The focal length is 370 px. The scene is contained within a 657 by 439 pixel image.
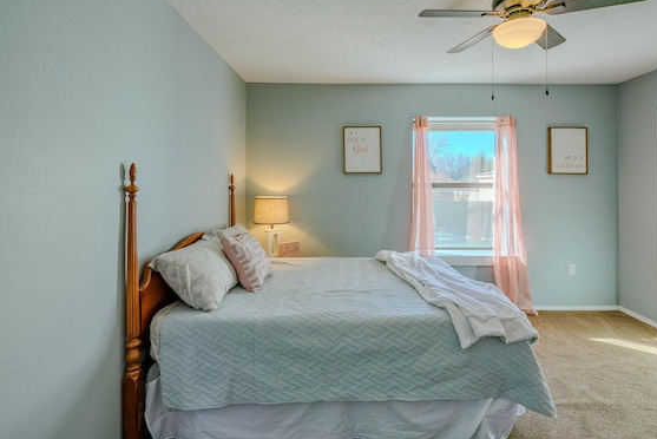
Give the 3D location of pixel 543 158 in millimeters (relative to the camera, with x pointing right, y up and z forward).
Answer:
(2314, 656, 4034)

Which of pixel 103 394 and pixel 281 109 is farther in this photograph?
pixel 281 109

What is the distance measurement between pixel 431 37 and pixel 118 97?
7.24 feet

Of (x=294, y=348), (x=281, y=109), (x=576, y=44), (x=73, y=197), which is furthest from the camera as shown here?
(x=281, y=109)

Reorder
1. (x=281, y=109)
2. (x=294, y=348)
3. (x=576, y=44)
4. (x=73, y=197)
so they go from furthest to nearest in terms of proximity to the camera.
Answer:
(x=281, y=109), (x=576, y=44), (x=294, y=348), (x=73, y=197)

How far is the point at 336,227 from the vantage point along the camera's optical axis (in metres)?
4.03

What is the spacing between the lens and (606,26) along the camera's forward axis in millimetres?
2640

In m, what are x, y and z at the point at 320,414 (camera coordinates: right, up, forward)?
(-0.04, -0.97, 1.82)

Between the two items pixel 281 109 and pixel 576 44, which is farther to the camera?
pixel 281 109

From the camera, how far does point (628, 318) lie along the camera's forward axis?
12.5 feet

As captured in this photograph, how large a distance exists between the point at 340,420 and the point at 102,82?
1936 mm

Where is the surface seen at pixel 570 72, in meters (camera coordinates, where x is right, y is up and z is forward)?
(2.34, 1.43, 3.63)

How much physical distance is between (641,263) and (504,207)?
140cm

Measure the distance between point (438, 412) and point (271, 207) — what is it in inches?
92.8

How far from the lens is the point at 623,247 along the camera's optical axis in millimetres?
3995

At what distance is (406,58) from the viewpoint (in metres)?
3.22

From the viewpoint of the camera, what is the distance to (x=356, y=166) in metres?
4.00

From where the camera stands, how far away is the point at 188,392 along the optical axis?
66.6 inches

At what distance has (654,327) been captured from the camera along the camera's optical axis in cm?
356

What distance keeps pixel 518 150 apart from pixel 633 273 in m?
1.70

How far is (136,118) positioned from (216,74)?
136 cm

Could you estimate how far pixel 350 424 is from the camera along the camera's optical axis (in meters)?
1.86

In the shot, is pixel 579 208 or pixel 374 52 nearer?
pixel 374 52
